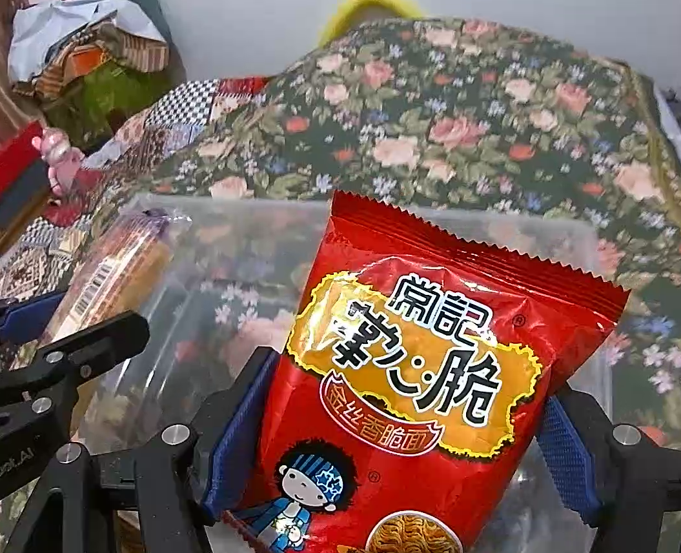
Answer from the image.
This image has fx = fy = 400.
1. Which is further into the scene, the spot at (332, 30) or the spot at (556, 236)?
the spot at (332, 30)
2. So how far away from us is the spot at (187, 112) in this picture? (in inches) No need to be exact.
36 in
3. Find the bin. Give the pixel, then the depth in inches.
(228, 293), 10 in
